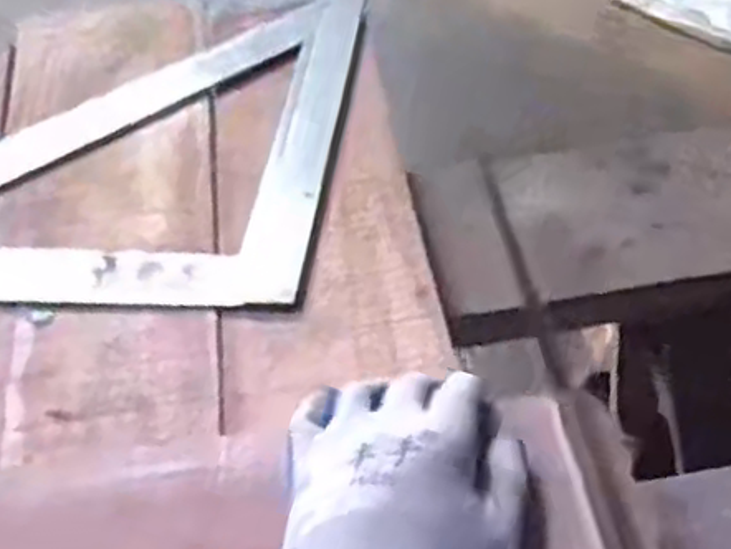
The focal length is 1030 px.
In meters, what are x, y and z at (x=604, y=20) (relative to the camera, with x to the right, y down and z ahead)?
(0.396, -0.417, 1.702)

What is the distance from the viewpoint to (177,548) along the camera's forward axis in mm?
471

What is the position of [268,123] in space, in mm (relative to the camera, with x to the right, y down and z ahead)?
(-66, -106, 757)

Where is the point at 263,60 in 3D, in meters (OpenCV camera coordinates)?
(-0.075, -0.163, 0.824)

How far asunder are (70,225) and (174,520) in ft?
0.90

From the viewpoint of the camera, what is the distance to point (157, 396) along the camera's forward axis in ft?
1.91

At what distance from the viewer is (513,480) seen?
17.75 inches

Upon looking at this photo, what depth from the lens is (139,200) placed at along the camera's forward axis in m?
0.71

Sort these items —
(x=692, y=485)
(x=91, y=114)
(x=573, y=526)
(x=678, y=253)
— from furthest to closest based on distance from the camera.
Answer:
(x=91, y=114)
(x=678, y=253)
(x=692, y=485)
(x=573, y=526)

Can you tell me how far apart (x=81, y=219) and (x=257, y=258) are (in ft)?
0.42

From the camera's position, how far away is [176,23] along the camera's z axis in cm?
86.5

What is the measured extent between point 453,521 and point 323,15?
20.73 inches

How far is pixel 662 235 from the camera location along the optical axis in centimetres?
69.6

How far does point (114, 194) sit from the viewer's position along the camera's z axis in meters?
0.72

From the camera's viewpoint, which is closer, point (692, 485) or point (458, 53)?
point (692, 485)

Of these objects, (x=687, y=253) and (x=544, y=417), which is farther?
(x=687, y=253)

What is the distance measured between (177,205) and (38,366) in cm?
14.8

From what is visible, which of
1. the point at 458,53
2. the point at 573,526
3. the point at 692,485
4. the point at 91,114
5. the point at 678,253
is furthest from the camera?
the point at 458,53

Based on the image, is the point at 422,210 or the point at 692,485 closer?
the point at 692,485

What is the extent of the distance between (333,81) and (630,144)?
227 millimetres

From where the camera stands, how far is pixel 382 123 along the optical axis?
763 millimetres

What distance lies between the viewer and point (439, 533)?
1.342 feet

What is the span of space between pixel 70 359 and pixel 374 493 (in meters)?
0.25
